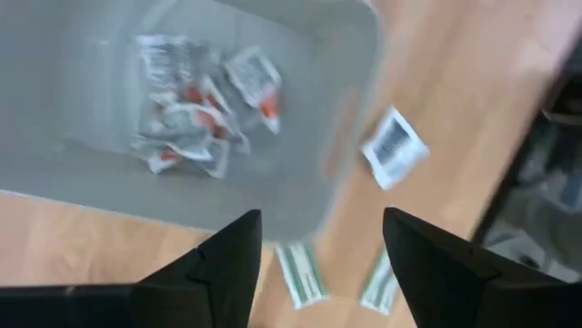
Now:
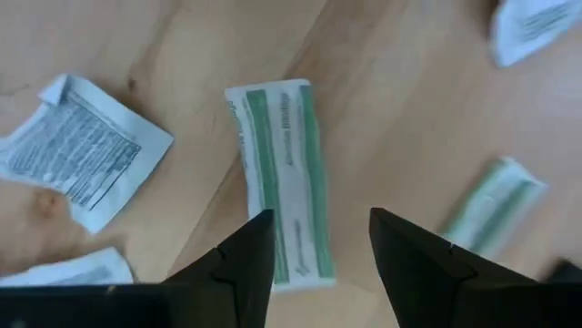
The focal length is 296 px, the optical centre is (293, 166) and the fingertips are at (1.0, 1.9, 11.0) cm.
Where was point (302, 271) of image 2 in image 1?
[312, 294]
